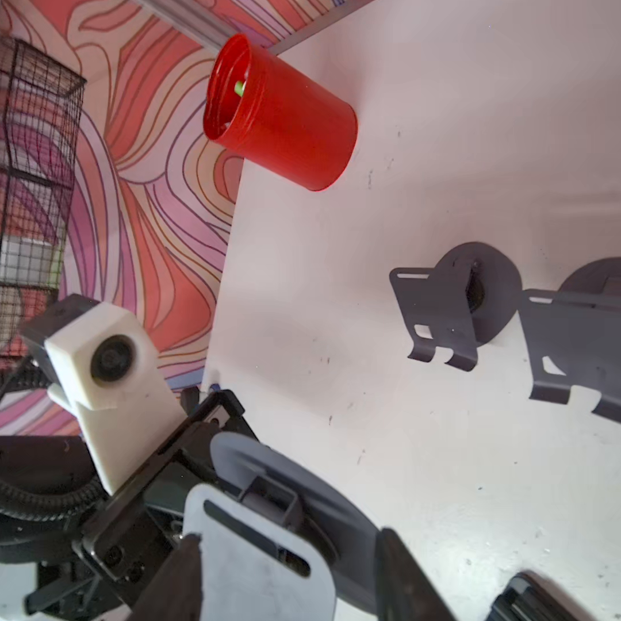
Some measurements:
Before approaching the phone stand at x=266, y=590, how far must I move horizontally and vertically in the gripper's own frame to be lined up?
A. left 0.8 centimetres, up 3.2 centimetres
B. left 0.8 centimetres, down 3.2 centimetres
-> B.
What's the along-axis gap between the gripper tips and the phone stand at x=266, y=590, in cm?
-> 1.1 centimetres
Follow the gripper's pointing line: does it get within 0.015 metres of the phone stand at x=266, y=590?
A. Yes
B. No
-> B.
